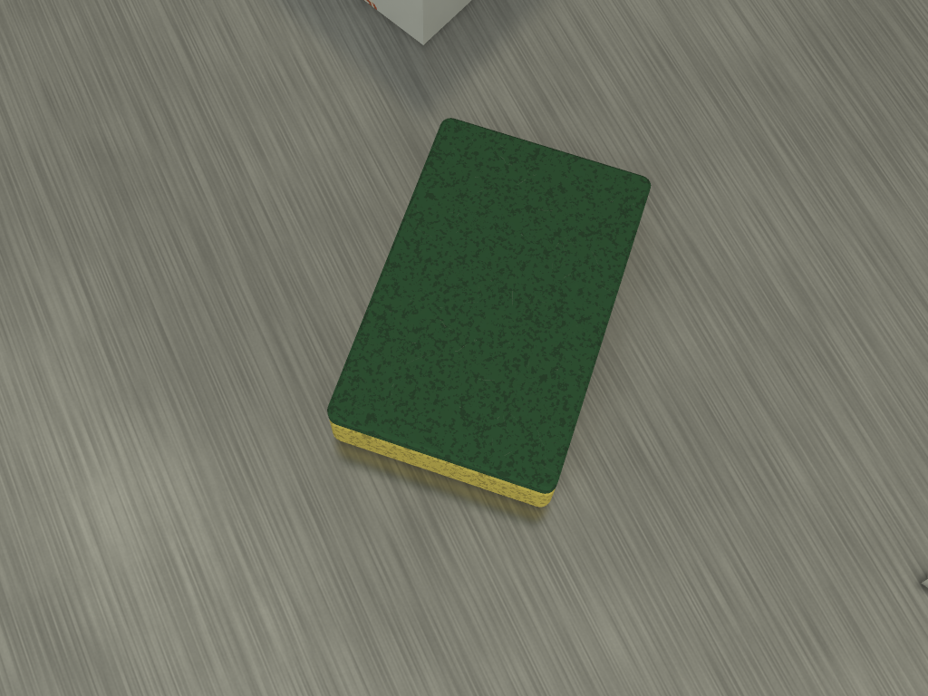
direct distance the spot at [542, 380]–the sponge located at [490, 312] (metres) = 0.028
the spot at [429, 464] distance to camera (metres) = 0.370
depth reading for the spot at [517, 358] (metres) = 0.368
